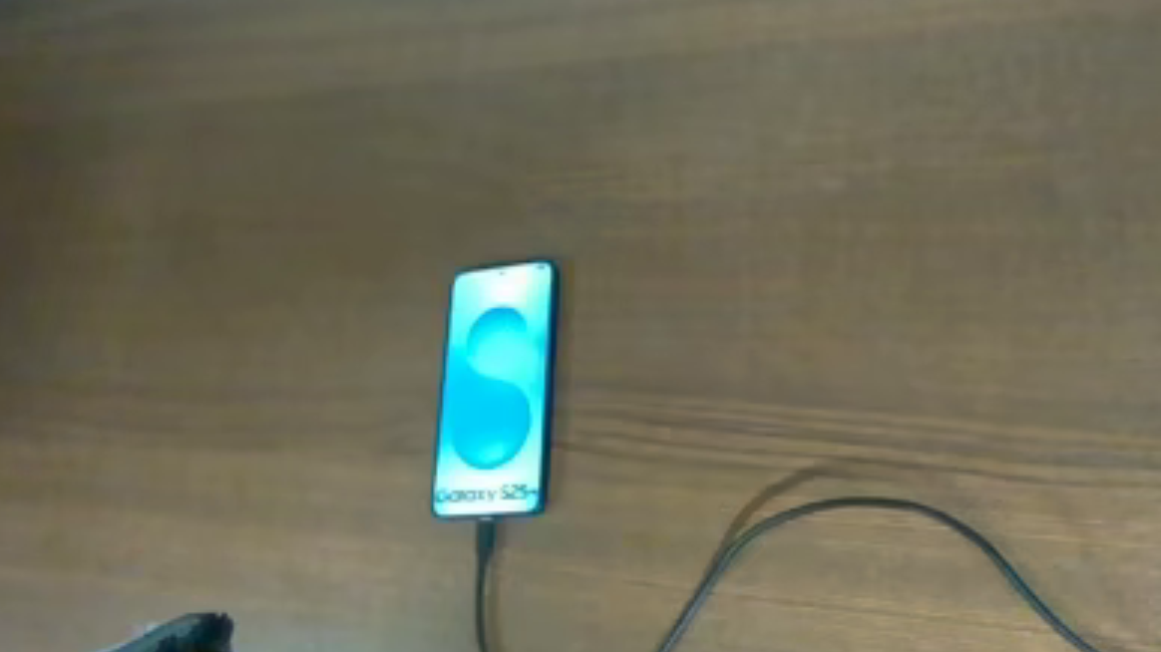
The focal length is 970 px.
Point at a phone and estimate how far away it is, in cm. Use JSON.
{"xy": [501, 318], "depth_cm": 61.0}
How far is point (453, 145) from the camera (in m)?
0.68
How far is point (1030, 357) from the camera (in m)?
0.51
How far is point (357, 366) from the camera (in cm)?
64.4
